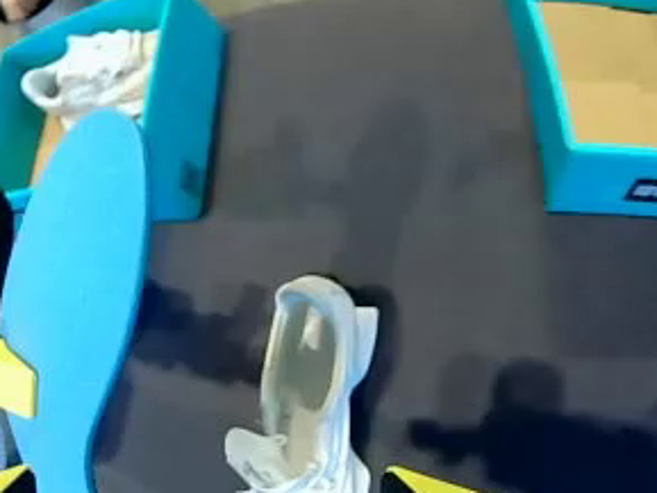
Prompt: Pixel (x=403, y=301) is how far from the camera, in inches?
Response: 19.4 inches.

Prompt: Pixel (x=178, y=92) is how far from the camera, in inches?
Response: 21.1 inches.

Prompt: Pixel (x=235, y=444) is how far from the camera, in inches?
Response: 13.5 inches.

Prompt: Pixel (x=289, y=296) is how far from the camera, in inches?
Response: 16.0 inches.

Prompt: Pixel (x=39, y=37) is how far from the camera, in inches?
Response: 23.6 inches.

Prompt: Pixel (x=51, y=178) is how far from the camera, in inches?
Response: 7.0 inches.

